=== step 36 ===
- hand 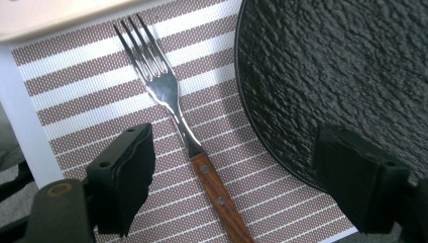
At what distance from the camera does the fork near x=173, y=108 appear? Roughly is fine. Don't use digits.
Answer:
Seventeen centimetres.
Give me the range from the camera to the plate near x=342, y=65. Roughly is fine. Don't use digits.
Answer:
Seventeen centimetres.
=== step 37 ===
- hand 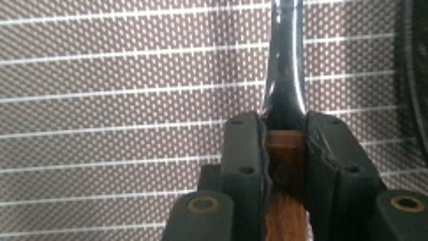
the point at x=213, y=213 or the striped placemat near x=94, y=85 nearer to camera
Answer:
The point at x=213, y=213.
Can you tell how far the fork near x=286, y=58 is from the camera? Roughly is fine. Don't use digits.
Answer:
Ten centimetres.
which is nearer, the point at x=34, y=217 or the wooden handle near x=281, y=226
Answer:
The wooden handle near x=281, y=226.
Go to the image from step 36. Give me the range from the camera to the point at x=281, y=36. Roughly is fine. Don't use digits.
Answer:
Sixteen centimetres.
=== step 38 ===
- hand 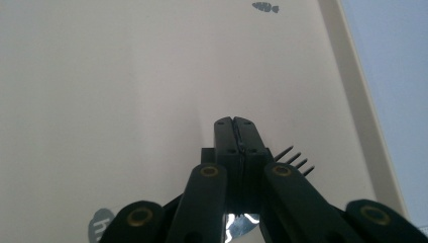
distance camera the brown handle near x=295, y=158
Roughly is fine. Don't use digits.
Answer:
Fourteen centimetres.
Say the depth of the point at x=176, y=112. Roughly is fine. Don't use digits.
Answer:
Fifteen centimetres.
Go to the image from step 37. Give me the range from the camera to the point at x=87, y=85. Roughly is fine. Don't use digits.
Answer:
Fourteen centimetres.
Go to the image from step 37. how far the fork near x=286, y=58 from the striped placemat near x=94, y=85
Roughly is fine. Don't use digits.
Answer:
Seven centimetres.
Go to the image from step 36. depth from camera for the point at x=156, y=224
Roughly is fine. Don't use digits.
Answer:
Seventeen centimetres.
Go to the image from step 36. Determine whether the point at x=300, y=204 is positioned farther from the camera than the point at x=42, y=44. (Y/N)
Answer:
Y.
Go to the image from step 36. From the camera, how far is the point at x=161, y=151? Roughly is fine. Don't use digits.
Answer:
Seventeen centimetres.
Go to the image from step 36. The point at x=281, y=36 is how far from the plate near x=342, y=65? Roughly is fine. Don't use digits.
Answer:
Five centimetres.
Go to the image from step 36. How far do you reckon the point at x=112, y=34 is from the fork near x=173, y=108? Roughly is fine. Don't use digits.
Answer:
Seven centimetres.
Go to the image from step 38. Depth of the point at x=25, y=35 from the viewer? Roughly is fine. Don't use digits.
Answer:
Fifteen centimetres.
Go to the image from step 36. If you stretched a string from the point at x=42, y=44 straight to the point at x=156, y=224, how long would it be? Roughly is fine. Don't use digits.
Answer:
Sixteen centimetres.
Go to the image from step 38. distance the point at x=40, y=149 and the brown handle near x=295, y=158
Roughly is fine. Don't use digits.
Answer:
Seventeen centimetres.
